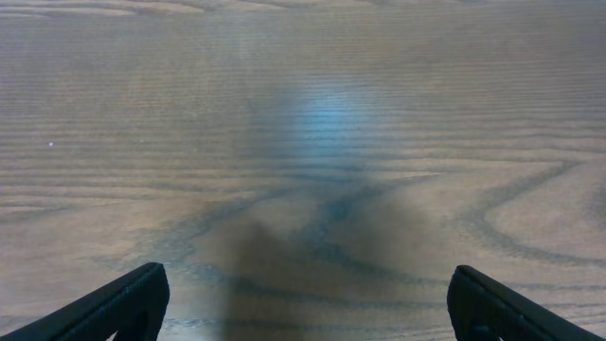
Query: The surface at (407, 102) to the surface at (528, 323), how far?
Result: 205mm
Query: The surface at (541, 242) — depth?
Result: 204mm
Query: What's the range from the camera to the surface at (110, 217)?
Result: 197mm
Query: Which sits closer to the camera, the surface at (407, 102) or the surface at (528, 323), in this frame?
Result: The surface at (528, 323)
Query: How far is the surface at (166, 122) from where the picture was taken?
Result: 228mm
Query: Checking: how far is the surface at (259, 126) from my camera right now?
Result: 230mm
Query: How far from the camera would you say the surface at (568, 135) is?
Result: 241mm
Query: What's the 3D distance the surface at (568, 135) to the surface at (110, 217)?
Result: 342mm
